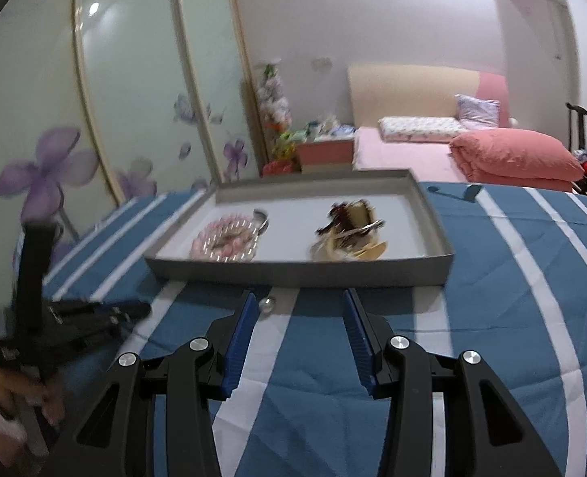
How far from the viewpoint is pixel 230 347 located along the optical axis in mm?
79

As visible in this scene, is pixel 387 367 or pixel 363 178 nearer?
pixel 387 367

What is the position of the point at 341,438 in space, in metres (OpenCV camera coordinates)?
(0.028, 0.121, 0.112)

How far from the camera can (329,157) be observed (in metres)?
1.887

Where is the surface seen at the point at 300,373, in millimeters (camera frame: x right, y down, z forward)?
(4, 95, 157)

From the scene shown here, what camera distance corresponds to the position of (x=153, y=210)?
1.576ft

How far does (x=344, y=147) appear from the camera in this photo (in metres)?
1.800

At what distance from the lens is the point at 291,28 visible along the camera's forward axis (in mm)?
1593

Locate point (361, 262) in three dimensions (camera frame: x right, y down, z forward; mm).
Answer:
(53, 19, 192)

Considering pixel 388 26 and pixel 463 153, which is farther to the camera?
pixel 388 26

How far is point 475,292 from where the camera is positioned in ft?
0.571

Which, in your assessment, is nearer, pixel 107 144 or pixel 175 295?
pixel 175 295

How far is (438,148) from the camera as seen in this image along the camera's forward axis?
133.2 centimetres

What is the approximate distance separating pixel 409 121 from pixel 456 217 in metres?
1.739

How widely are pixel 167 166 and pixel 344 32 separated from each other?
1.749 m

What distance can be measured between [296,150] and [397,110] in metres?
0.926

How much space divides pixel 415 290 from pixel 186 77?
1.664 meters

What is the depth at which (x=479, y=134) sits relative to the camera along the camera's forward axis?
34.38 inches

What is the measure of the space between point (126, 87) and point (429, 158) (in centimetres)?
165.0

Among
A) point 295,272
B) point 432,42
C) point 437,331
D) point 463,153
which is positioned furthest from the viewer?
point 432,42

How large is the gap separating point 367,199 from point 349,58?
198.1 cm

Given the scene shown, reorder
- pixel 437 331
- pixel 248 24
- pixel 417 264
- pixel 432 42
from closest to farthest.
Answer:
pixel 437 331
pixel 417 264
pixel 432 42
pixel 248 24

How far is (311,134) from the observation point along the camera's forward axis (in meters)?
1.912
